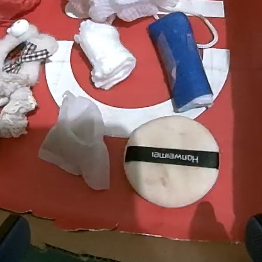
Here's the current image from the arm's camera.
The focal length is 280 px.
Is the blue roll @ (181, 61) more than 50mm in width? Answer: Nope
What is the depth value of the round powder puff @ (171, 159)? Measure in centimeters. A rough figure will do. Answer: About 15cm from the camera.
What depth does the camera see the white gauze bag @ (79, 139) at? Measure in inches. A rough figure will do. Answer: Its depth is about 6in.
